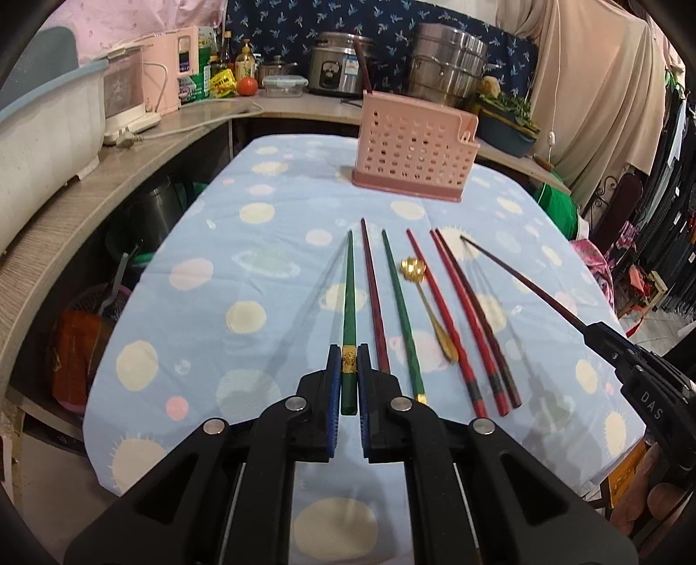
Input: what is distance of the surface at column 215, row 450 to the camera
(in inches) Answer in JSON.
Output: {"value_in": 2.0}
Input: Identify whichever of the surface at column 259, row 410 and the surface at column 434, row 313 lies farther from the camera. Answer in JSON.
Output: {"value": "surface at column 434, row 313"}
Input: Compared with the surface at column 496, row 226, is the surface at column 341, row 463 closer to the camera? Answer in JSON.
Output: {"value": true}
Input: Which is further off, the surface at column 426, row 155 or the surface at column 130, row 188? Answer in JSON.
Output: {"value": "surface at column 426, row 155"}
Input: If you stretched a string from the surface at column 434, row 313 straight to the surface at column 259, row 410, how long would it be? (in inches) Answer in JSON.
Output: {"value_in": 6.9}
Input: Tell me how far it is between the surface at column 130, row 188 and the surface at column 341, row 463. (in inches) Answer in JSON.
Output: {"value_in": 14.6}
